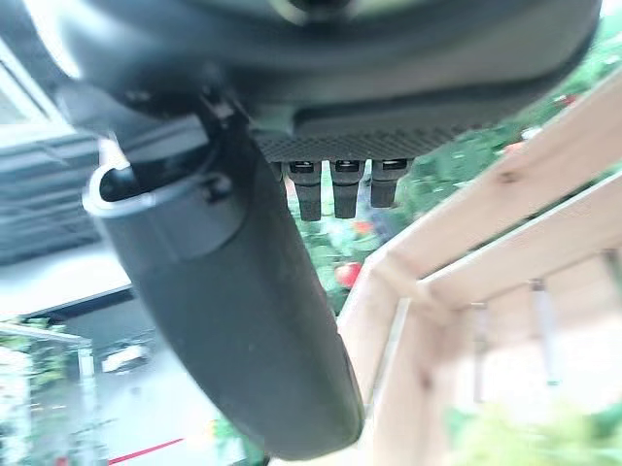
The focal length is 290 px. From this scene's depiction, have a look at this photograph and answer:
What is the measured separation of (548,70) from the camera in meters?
0.05

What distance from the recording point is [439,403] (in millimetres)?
325

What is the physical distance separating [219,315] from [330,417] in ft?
0.18

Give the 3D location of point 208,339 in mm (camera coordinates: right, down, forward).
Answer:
(-24, 23, 67)

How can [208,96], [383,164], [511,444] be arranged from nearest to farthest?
[208,96] < [383,164] < [511,444]

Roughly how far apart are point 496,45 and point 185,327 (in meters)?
0.08

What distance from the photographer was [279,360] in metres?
0.07

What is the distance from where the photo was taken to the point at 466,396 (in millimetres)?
303

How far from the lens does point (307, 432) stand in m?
0.09

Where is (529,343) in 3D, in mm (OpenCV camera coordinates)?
(216, 101, 287)

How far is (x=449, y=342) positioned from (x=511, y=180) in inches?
8.46

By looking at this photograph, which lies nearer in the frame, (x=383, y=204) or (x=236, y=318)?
(x=236, y=318)

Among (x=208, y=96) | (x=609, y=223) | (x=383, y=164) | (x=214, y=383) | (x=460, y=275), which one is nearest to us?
(x=208, y=96)

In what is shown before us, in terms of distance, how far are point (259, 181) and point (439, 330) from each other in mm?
421

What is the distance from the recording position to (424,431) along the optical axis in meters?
0.31

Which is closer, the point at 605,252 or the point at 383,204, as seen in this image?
the point at 383,204

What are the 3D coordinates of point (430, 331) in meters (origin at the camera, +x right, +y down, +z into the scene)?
(0.166, 0.125, 0.404)

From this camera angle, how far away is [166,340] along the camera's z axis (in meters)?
0.07

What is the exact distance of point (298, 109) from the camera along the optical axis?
0.06 m

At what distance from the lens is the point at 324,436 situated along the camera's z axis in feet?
0.31

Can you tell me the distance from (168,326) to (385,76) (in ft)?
0.22

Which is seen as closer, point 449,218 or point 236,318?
point 236,318

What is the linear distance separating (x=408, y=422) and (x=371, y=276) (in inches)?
6.96
